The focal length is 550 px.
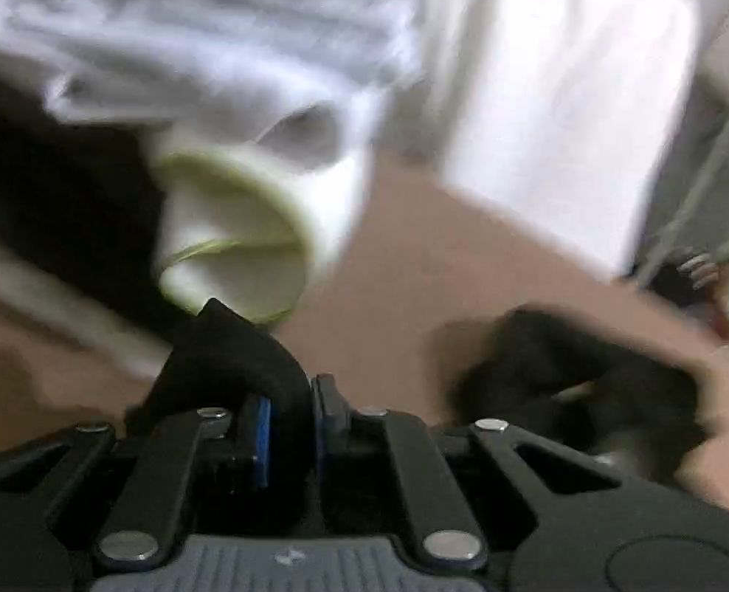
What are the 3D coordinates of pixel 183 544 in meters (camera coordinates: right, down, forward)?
(-0.022, 0.032, 0.064)

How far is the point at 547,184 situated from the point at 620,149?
16.3 cm

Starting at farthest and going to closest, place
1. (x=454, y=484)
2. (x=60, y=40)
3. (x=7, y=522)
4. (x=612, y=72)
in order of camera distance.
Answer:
1. (x=612, y=72)
2. (x=60, y=40)
3. (x=454, y=484)
4. (x=7, y=522)

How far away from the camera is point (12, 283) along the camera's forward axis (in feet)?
0.892

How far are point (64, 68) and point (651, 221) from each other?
1220 mm

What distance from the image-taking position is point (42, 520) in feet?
0.198

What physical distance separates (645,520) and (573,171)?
3.208 feet

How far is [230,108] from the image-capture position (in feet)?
0.634

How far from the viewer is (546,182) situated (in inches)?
37.62

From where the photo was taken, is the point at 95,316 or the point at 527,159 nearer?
the point at 95,316

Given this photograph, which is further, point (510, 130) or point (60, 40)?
point (510, 130)

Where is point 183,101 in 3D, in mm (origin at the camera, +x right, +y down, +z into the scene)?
(-69, -76, 197)

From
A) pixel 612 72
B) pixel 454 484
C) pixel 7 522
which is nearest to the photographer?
pixel 7 522

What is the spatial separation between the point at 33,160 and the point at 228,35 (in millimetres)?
141

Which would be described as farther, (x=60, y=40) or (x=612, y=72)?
(x=612, y=72)

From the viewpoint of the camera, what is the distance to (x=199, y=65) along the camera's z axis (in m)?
0.190

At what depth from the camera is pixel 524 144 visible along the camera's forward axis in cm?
93.5

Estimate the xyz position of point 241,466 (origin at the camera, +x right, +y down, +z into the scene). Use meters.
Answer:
(-0.021, 0.030, 0.092)

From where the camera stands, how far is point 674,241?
3.604ft

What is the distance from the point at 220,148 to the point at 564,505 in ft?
0.570

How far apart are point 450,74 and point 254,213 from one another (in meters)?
0.786

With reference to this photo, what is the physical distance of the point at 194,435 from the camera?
0.090 metres

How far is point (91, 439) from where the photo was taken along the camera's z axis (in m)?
0.085
